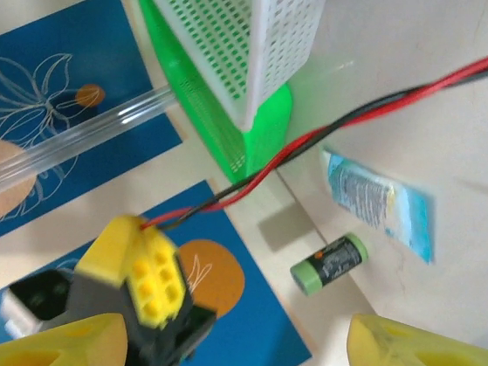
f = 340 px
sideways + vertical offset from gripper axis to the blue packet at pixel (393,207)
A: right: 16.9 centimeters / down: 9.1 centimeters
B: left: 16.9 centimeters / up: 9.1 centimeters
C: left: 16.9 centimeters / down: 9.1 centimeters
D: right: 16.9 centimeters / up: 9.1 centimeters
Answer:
A: right: 16.9 centimeters / down: 9.1 centimeters
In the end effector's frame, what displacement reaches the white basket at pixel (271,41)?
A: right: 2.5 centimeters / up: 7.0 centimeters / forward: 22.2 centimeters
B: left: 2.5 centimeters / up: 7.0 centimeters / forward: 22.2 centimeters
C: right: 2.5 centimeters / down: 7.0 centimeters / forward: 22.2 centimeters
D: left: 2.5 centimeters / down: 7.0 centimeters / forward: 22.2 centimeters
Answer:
A: right: 2.5 centimeters / up: 7.0 centimeters / forward: 22.2 centimeters
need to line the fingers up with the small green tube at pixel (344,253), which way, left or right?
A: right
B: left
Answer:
A: right
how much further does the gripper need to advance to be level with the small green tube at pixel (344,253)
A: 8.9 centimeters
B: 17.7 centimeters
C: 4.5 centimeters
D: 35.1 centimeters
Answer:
D: 35.1 centimeters
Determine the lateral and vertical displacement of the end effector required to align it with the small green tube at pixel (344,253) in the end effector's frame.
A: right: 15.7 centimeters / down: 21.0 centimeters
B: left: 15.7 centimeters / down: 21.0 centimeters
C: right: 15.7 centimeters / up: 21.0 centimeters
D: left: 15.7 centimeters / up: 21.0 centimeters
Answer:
A: right: 15.7 centimeters / down: 21.0 centimeters
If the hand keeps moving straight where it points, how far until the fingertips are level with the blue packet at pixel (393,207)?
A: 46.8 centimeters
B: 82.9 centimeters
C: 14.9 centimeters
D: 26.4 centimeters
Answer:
D: 26.4 centimeters
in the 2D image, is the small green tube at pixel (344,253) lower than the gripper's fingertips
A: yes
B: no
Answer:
B: no
